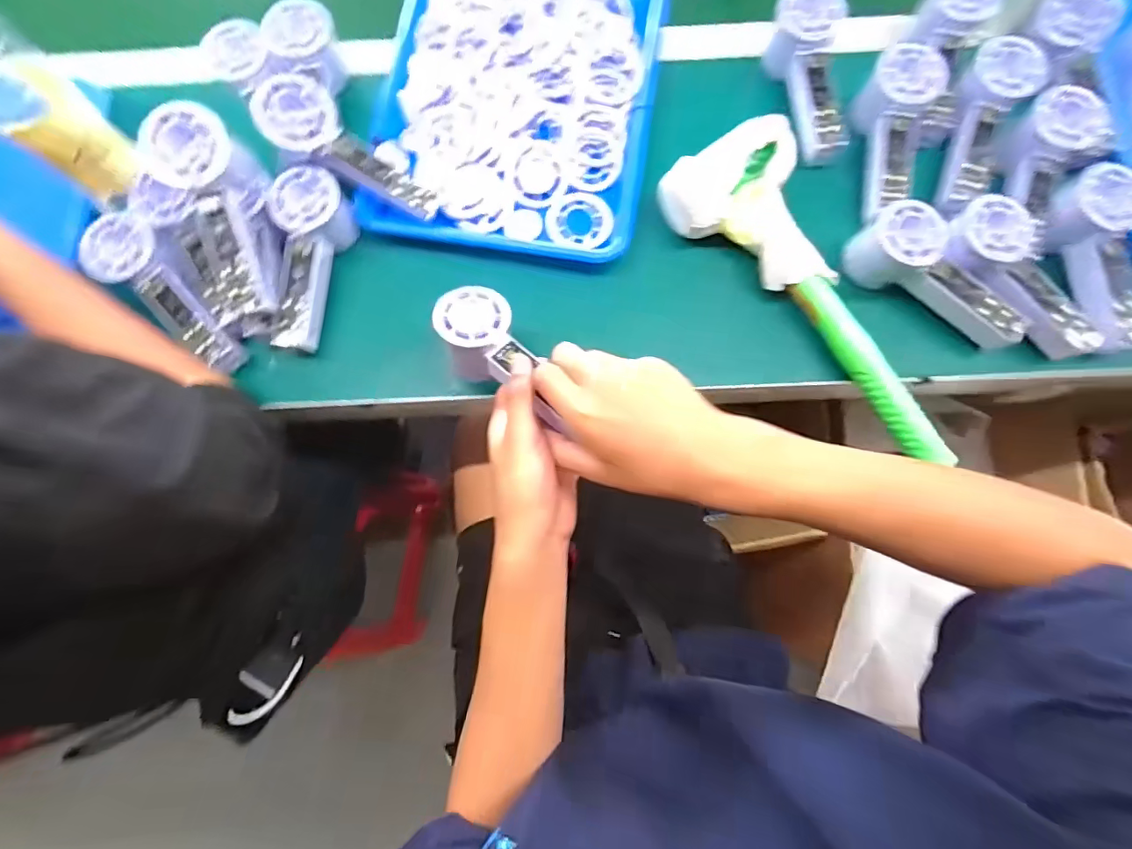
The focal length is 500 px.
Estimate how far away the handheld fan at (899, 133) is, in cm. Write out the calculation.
Edge pixels: (925, 45), (864, 223)
Physical span ≈ 17.3 cm
Apparent span = √((925 - 864)² + (223 - 45)²) = 188 px
Depth = focal length × physical span / apparent span = 500 × 17.3 / 188 = 46.0 cm
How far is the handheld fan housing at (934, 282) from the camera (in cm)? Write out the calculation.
Edge pixels: (846, 243), (1024, 334)
Physical span ≈ 17.4 cm
Apparent span = √((1024 - 846)² + (334 - 243)²) = 200 px
Depth = focal length × physical span / apparent span = 500 × 17.4 / 200 = 43.5 cm
